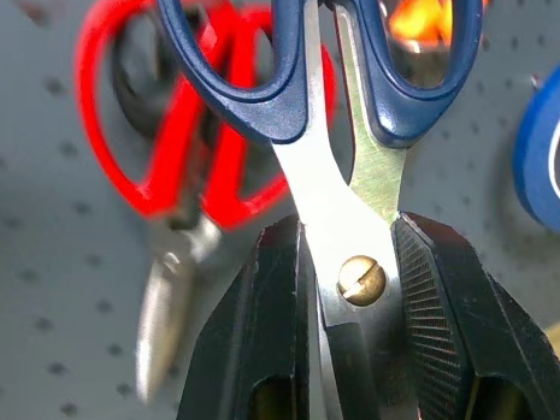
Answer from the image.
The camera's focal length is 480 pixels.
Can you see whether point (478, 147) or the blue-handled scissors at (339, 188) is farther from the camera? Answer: Point (478, 147)
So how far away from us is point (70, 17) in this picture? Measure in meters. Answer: 0.185 m
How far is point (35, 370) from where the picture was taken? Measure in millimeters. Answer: 237 mm
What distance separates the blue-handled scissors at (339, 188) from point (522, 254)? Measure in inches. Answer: 11.9 in
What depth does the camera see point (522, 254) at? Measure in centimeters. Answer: 34.3 cm
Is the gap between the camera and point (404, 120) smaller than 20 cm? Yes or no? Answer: Yes
